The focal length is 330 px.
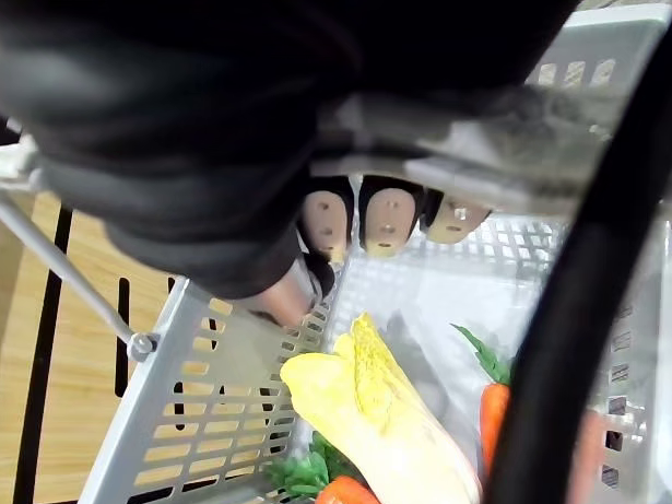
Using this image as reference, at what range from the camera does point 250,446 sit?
25.2cm

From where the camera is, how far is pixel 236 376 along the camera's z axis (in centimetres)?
23.4

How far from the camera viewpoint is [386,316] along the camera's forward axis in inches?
12.64

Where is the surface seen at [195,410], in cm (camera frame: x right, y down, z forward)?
(-9.2, 10.3, 20.7)

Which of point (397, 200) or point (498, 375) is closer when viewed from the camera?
point (397, 200)

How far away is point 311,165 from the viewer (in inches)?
3.11

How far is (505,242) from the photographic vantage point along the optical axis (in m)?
0.297

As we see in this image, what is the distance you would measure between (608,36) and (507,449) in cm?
21.1

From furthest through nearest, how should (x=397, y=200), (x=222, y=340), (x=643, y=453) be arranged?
(x=222, y=340), (x=643, y=453), (x=397, y=200)

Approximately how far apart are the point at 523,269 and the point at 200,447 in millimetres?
287

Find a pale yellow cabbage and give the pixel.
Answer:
[388, 425]

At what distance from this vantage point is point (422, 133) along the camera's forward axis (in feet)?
0.240

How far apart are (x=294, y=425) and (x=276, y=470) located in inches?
1.48

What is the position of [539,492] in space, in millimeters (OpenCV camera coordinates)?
(39, 46, 62)

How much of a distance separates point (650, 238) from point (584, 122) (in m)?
0.025

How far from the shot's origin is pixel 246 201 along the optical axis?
0.061 metres

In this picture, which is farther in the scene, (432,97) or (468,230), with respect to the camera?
(468,230)

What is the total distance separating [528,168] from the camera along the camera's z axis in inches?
2.82
